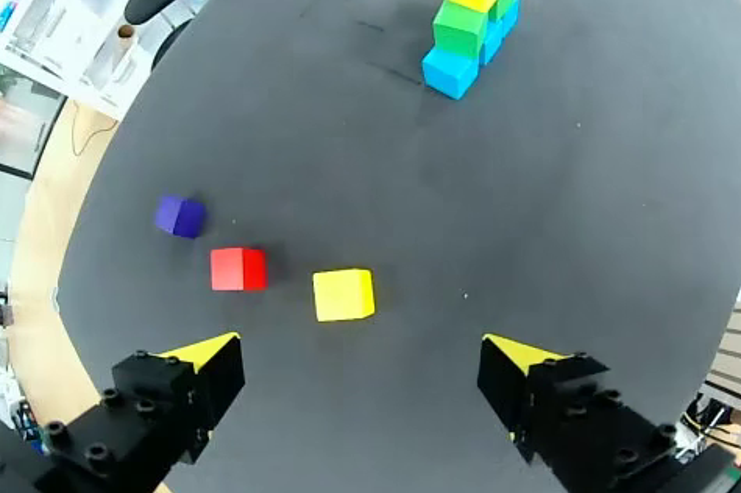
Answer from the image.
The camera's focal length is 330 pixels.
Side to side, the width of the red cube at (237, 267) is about 29 mm.
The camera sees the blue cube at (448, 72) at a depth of 202 mm.
